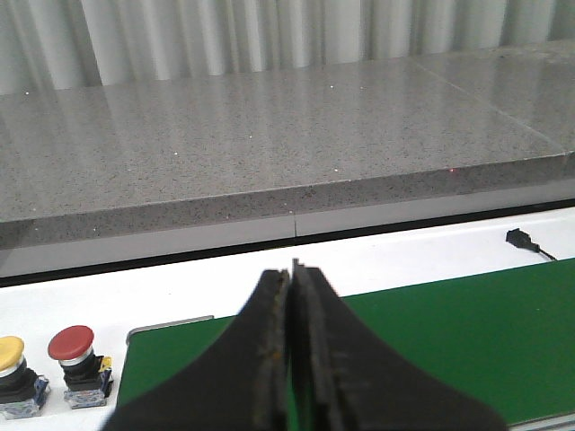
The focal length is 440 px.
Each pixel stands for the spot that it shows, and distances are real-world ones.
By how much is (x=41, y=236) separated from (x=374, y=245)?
43.3cm

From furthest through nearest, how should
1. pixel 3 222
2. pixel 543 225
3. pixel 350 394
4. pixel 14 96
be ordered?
1. pixel 14 96
2. pixel 543 225
3. pixel 3 222
4. pixel 350 394

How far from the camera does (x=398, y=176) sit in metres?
0.584

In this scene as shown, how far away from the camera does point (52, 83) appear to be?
1082 millimetres

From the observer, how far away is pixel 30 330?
51.4 cm

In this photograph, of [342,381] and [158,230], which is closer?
[342,381]

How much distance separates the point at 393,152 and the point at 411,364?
1.955 feet

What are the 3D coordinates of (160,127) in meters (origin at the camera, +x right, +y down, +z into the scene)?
(-0.233, -0.123, 0.803)

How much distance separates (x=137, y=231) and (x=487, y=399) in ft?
1.433

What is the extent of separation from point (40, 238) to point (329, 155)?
400 mm

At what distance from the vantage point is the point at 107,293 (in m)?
0.560

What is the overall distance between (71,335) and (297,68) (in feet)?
2.893

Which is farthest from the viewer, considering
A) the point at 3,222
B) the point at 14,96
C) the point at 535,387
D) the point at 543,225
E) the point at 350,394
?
the point at 14,96

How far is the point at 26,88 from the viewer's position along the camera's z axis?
1095mm

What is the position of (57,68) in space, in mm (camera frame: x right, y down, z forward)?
(-548, -301, 1053)

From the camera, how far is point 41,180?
0.642 metres

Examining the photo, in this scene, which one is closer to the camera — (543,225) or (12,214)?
(12,214)

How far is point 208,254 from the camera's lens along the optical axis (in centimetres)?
61.6

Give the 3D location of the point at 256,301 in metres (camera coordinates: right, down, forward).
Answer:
(-0.007, 0.023, 0.097)

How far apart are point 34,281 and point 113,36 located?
26.29 inches

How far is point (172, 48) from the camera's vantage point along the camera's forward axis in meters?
1.080

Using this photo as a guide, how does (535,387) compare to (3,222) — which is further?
(3,222)

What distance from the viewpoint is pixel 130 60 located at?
108.6cm
